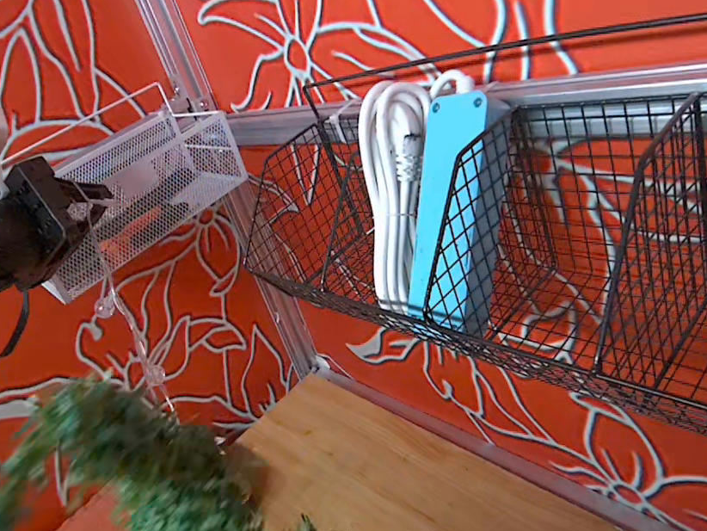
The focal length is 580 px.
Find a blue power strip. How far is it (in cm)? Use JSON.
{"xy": [464, 114], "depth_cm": 40.0}
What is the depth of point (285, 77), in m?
0.643
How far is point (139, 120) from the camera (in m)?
0.766
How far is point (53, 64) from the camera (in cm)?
69.5
